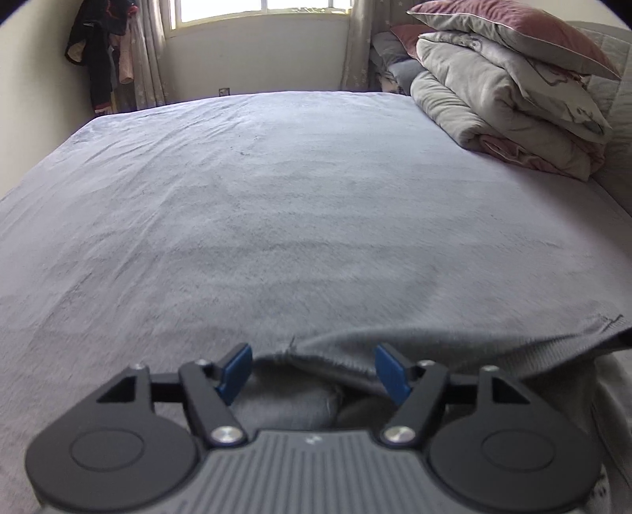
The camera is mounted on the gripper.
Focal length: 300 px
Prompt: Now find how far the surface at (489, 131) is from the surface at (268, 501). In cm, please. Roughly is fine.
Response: 79 cm

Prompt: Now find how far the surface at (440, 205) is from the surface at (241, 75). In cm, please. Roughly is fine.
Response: 207 cm

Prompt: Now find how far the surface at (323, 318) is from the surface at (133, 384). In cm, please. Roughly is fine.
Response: 19 cm

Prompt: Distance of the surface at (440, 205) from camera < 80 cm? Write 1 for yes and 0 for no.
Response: 1

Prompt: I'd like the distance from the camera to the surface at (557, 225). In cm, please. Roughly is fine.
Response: 39 cm

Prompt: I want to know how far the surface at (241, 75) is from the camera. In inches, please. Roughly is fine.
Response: 69 in

